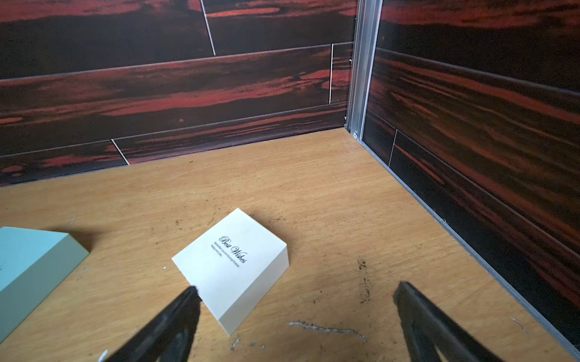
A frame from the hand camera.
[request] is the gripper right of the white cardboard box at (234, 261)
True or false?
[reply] true
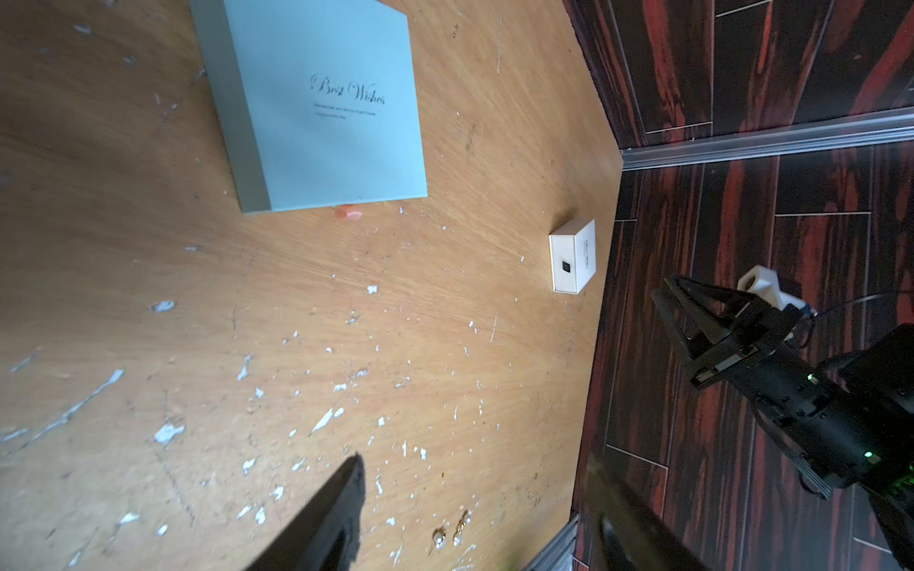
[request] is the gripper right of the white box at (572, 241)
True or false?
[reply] false
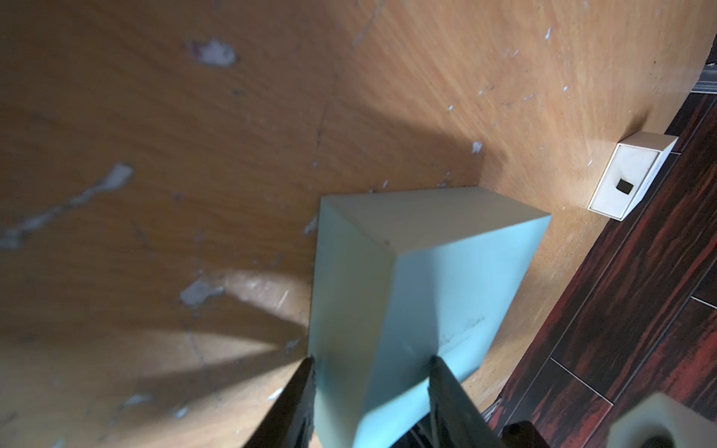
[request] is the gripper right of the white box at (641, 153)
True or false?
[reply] false
